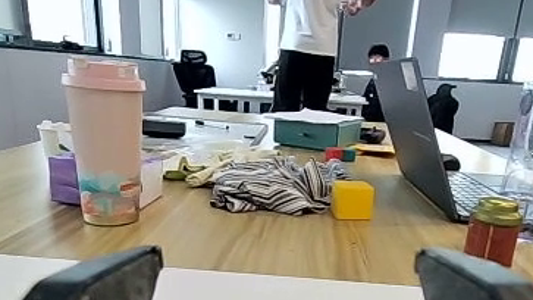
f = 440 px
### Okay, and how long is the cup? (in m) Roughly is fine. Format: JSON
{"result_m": 0.18}

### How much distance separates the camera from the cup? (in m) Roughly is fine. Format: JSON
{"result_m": 0.50}

